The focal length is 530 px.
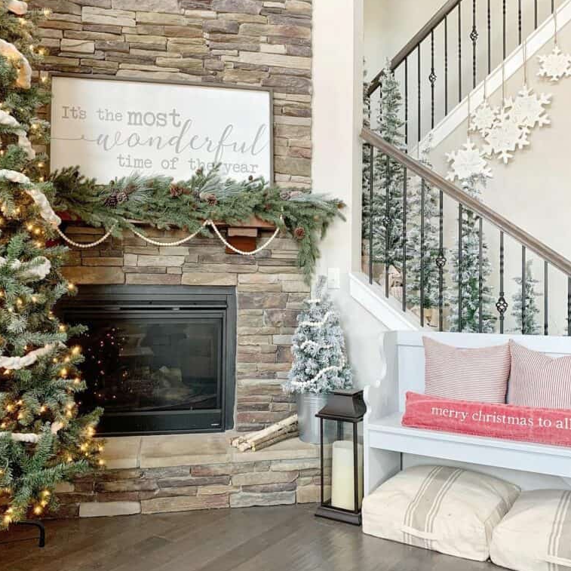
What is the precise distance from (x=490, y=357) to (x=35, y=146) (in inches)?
99.9

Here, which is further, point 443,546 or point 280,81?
point 280,81

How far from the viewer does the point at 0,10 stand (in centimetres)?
216

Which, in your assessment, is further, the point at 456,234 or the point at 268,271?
the point at 456,234

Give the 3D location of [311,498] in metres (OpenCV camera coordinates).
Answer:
(0.13, 1.08, 2.68)

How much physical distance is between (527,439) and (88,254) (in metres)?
2.31

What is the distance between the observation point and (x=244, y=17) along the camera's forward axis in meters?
3.06

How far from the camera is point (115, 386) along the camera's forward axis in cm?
298

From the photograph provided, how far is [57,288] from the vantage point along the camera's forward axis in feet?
7.55

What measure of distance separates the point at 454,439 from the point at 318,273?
1.25 m

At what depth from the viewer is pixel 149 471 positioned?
2558 mm

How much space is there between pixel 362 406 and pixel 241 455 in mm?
657

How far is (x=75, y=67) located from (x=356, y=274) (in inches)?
75.8

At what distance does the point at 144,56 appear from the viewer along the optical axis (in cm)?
297

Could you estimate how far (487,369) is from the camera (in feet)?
7.71

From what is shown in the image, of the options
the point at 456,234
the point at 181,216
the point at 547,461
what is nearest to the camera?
the point at 547,461

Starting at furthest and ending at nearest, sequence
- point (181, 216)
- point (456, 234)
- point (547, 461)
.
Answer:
point (456, 234) → point (181, 216) → point (547, 461)

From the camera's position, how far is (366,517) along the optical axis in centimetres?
233

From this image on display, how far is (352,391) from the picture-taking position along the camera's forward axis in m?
2.54

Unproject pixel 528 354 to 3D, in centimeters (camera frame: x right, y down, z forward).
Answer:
(107, 30, 232)

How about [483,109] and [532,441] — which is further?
[483,109]

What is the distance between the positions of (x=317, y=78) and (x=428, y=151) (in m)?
1.18

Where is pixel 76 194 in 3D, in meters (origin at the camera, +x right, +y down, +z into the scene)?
(-1.05, -0.45, 2.65)
